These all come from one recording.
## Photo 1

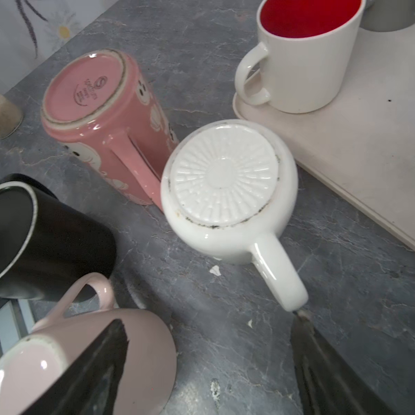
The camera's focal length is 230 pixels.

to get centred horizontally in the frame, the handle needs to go left.
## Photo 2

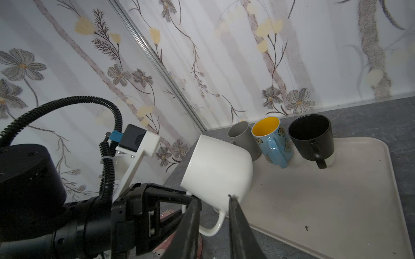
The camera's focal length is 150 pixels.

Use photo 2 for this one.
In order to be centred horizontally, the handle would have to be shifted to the left.
